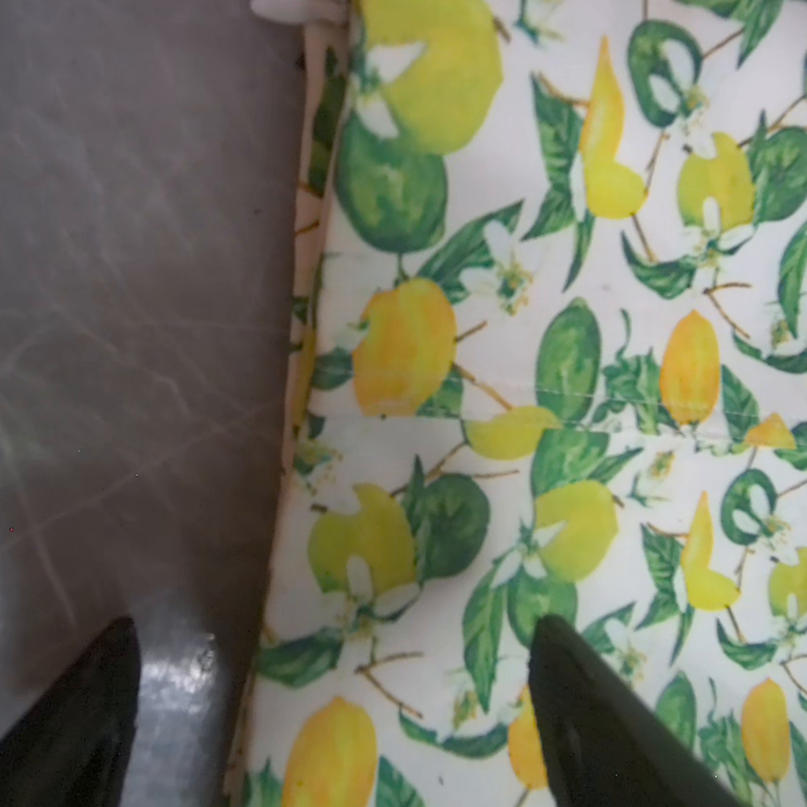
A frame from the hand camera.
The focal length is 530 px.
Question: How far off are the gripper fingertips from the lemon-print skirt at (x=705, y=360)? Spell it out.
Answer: ten centimetres

